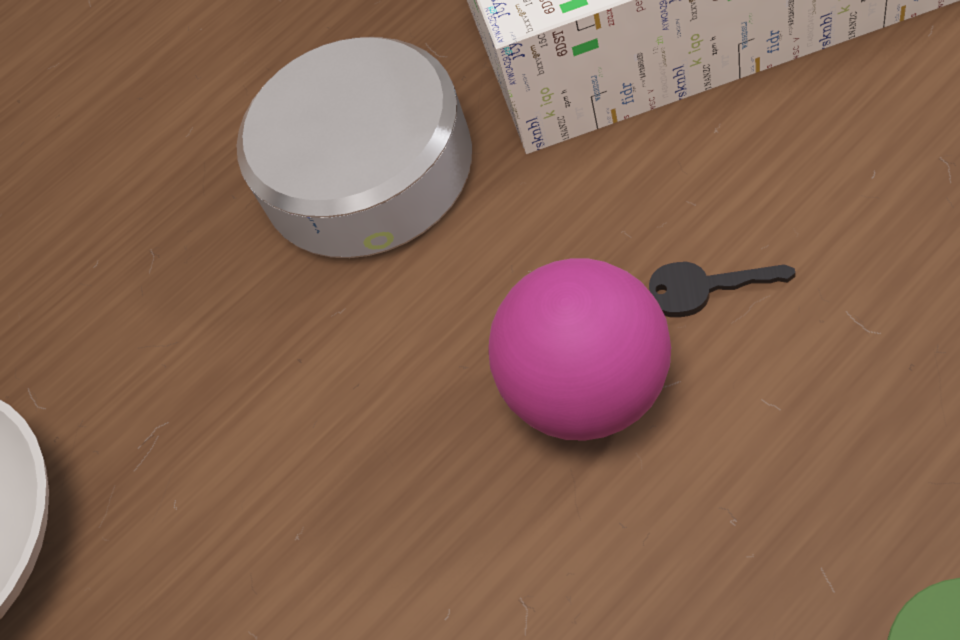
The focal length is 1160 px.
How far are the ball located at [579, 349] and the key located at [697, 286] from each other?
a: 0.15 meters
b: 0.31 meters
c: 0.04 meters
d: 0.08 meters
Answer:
d: 0.08 meters
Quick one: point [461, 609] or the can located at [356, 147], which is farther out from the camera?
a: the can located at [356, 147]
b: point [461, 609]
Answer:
a: the can located at [356, 147]
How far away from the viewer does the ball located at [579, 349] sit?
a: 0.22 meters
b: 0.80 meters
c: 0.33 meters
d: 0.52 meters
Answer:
c: 0.33 meters
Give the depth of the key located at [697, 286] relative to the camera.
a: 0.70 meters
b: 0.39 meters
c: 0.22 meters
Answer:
b: 0.39 meters
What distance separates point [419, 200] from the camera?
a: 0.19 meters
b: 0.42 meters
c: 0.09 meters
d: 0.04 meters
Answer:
b: 0.42 meters
